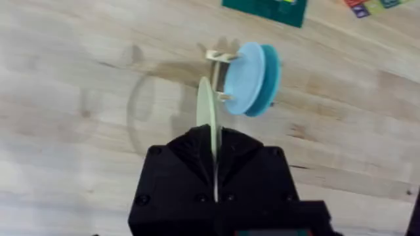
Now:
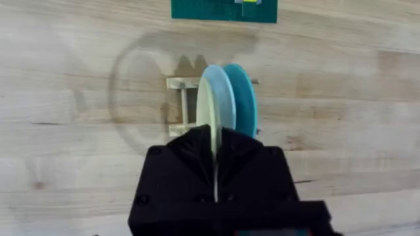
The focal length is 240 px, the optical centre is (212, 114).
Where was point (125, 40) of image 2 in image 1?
[181, 14]
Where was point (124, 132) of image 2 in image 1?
[163, 86]
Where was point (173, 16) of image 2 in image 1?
[222, 3]
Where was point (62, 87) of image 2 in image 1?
[125, 38]
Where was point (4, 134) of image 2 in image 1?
[73, 65]
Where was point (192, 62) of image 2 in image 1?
[229, 43]
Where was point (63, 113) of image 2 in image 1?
[122, 59]
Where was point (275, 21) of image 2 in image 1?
[299, 26]
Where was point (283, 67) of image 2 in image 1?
[299, 65]
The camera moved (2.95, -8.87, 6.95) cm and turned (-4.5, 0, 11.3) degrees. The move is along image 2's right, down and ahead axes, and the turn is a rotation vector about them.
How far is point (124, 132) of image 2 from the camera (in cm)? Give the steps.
Match in image 1: (163, 86)
Lens distortion: small
With the camera's turn undone = (163, 86) rotated by (4.5, 0, -11.3) degrees = (156, 77)
Shift in y = 77 − 132 = -55 px
Pixels from centre = 77 − 114 = -37 px
Depth = (focal length × move down − pixels from centre × move ahead) / shift = (240 × (-8.87) − (-37) × 6.95) / (-55) = (-2128.8 − (-257.15)) / (-55) = -1871.65 / (-55) = 34.0 cm
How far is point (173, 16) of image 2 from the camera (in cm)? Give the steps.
Match in image 1: (222, 3)
Lens distortion: small
With the camera's turn undone = (222, 3) rotated by (4.5, 0, -11.3) degrees = (198, -20)
Shift in y = -20 − 16 = -36 px
Pixels from centre = -20 − 114 = -134 px
Depth = (focal length × move down − pixels from centre × move ahead) / shift = (240 × (-8.87) − (-134) × 6.95) / (-36) = (-2128.8 − (-931.3)) / (-36) = -1197.5 / (-36) = 33.3 cm
